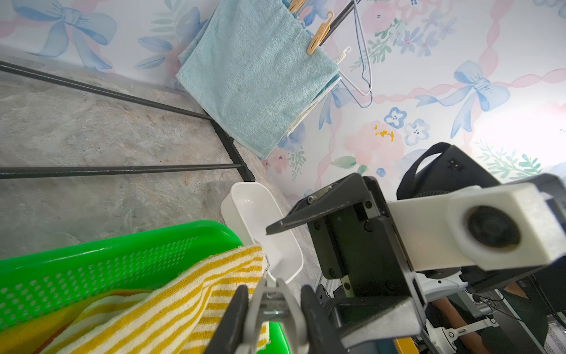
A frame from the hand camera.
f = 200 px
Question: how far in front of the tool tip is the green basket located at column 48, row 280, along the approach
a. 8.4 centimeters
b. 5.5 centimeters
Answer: b

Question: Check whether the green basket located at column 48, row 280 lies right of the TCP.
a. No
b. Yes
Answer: a

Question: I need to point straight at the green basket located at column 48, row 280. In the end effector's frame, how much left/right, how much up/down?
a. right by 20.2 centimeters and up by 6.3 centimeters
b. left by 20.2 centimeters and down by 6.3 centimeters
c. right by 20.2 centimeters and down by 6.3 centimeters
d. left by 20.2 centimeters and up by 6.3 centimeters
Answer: b

